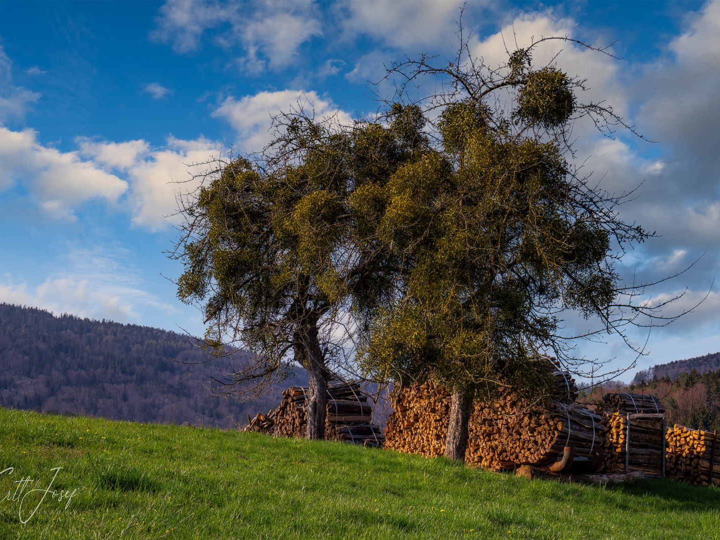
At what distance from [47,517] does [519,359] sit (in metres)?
8.38

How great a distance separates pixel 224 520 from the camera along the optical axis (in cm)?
512

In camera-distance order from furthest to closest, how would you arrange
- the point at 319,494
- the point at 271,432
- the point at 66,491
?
1. the point at 271,432
2. the point at 319,494
3. the point at 66,491

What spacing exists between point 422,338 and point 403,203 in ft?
9.77

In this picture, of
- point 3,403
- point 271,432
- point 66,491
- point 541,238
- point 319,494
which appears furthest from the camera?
point 271,432

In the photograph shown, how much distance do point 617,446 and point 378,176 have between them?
1055cm

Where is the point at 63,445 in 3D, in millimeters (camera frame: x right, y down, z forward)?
(-4604, 2716, 7455)

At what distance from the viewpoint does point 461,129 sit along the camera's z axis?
37.8ft

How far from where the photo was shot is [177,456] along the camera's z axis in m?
8.04

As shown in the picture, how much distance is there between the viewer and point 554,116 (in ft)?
36.2

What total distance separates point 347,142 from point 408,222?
450 cm

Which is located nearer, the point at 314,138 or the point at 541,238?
the point at 541,238

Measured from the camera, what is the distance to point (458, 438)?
11.6 metres

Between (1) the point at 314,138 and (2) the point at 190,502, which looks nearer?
(2) the point at 190,502

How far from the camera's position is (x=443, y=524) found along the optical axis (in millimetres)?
5967

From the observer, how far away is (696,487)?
1432 cm

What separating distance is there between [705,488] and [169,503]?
1589 centimetres

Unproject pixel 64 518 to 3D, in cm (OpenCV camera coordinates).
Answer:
(-288, 241, 467)

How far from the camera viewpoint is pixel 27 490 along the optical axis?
5220 millimetres

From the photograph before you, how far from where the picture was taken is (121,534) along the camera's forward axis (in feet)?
14.2

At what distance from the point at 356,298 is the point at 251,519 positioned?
8668mm

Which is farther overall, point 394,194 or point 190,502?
point 394,194

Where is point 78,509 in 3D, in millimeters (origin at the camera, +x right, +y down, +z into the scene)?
(-2940, 2499, 5024)
